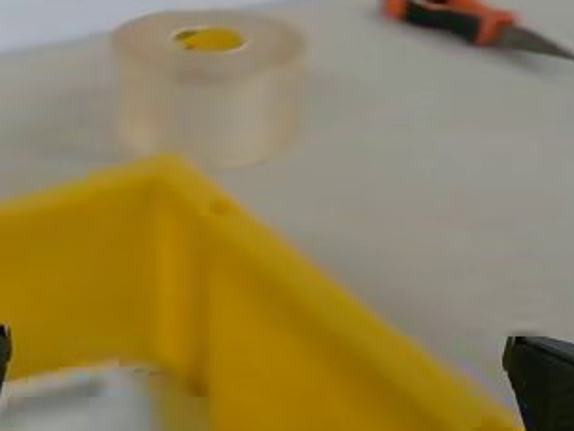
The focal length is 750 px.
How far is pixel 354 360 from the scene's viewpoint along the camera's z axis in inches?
6.68

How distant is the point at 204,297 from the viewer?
22.3cm

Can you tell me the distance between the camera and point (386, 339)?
17.0cm

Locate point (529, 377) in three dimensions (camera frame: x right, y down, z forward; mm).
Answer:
(32, 21, 99)

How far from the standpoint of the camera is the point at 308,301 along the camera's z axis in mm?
182

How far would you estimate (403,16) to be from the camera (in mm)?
665

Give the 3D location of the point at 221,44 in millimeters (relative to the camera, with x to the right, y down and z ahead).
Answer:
(-40, -101, 457)

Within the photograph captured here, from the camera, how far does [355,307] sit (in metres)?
0.181

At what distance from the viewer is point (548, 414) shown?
0.307ft

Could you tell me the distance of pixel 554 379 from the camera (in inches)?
3.62

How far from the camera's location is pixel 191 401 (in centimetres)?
24.0

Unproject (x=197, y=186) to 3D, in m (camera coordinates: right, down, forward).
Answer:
(-0.027, -0.008, 0.225)

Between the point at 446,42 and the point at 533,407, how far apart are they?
0.571 metres
